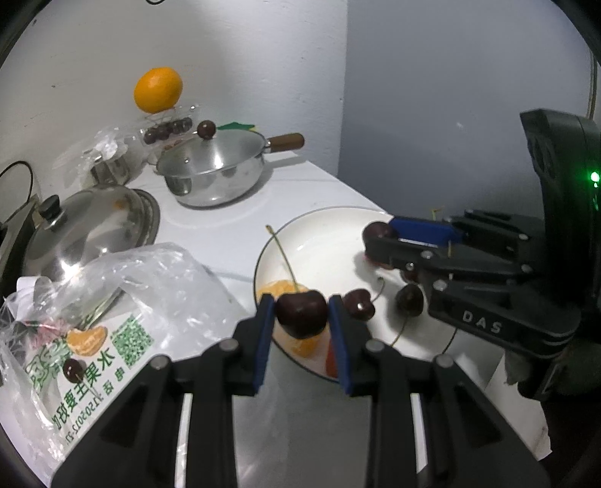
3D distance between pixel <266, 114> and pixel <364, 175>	12.9 inches.
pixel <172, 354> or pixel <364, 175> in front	Pixel <172, 354>.
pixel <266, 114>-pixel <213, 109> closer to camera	Pixel <213, 109>.
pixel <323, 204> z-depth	12.5 inches.
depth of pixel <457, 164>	12.7 inches.
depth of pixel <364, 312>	6.7 inches.
